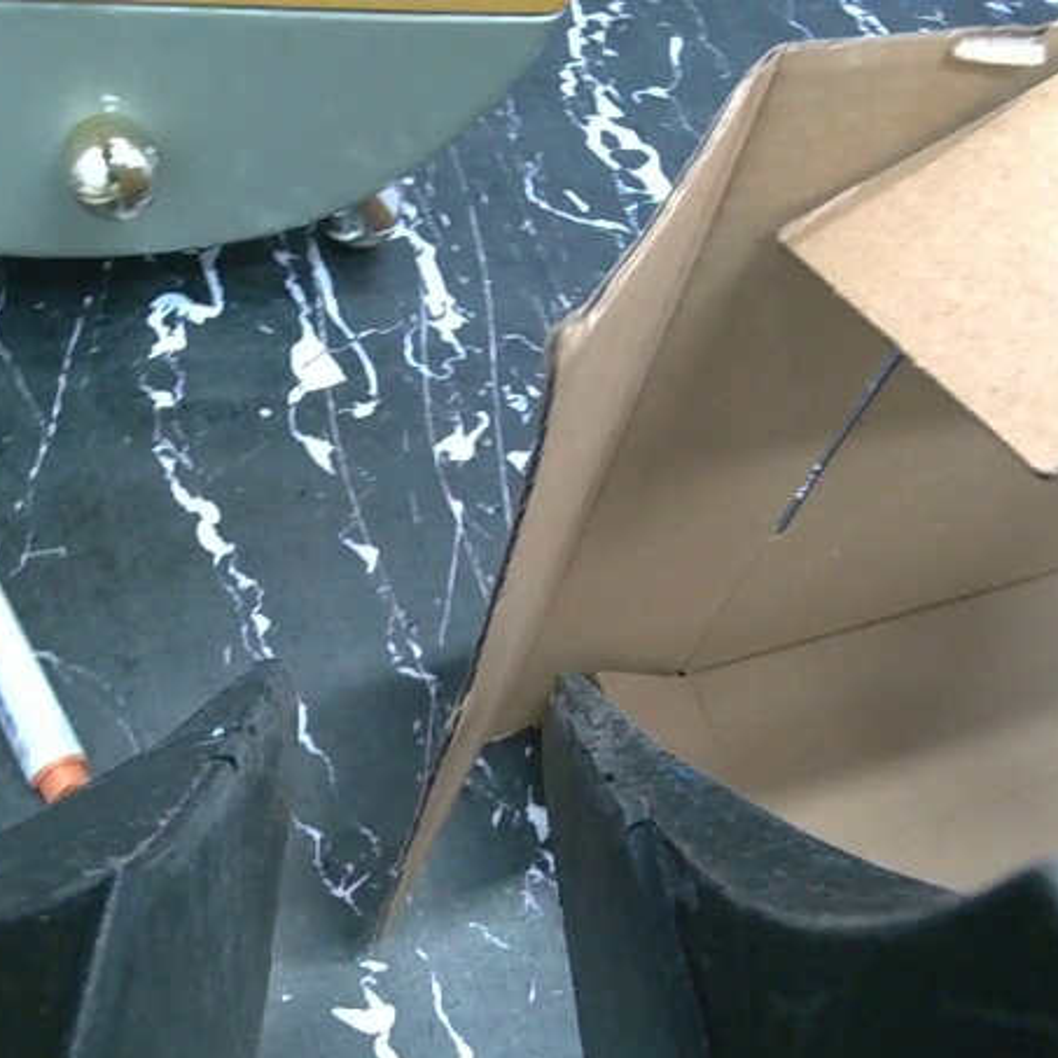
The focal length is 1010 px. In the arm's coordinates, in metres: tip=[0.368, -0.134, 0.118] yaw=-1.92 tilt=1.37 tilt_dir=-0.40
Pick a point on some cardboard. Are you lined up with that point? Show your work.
Cardboard: at (977, 550)
Spot straight below the gripper: (315, 844)
Gap right in the image ≈ 0.179 m
Gap up in the image ≈ 0.083 m
Image right, in the arm's axes = (cos(yaw), sin(yaw)) = (cos(-1.92), sin(-1.92)) = (-0.342, -0.940)
Image up, in the arm's axes = (-sin(yaw), cos(yaw)) = (0.940, -0.342)
Move = gap right * image right + gap up * image up = 0.179 * (-0.342, -0.940) + 0.083 * (0.940, -0.342) = (0.017, -0.197) m
New position = tip + move = (0.368, -0.134) + (0.017, -0.197) = (0.385, -0.331) m
Distance to move = sqrt(0.017^2 + (-0.197)^2) = 0.198 m
Lined up (within 0.02 m)? 0.198 >= 0.02, so no
